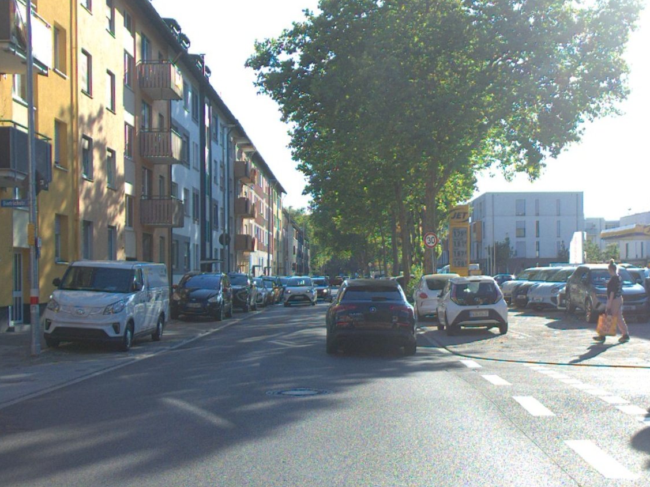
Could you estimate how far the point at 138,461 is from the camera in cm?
763

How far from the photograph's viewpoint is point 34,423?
32.7 feet

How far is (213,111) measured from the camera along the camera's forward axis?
62.2 metres

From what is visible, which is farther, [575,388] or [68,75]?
[68,75]

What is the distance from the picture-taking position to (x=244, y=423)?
9332 millimetres

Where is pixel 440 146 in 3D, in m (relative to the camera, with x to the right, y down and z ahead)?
(4.19, -3.38, 33.74)

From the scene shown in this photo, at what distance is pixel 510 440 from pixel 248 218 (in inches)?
2832

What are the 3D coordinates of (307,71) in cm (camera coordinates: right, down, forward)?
(-66, -648, 3721)

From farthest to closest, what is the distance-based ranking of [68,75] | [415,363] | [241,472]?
[68,75]
[415,363]
[241,472]

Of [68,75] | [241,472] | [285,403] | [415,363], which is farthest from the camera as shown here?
[68,75]

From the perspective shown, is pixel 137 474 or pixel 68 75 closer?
pixel 137 474

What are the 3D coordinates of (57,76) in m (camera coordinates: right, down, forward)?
(-8.17, -4.87, 29.30)

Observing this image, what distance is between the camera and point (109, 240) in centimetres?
3631

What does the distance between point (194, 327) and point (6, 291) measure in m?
6.75

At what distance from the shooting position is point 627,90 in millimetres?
34226

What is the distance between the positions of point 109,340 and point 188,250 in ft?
108

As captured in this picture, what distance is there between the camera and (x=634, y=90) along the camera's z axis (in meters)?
34.3

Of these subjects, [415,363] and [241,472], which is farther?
[415,363]

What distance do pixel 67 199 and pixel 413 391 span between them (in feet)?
68.7

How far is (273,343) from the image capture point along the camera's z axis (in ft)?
70.5

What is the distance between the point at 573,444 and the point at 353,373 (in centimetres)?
622

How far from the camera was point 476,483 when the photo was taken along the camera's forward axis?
6538mm

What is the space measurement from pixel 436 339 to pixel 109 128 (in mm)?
18179
